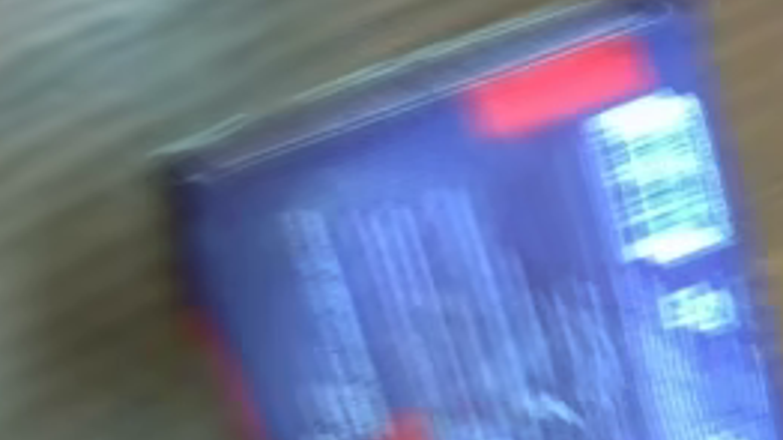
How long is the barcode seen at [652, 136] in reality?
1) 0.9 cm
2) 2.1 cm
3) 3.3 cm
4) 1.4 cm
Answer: 3
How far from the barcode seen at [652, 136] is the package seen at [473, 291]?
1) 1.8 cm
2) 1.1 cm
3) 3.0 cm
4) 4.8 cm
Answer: 4
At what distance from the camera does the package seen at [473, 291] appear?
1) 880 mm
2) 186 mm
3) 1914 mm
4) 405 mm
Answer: 2
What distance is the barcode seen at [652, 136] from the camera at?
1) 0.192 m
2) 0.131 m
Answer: 1
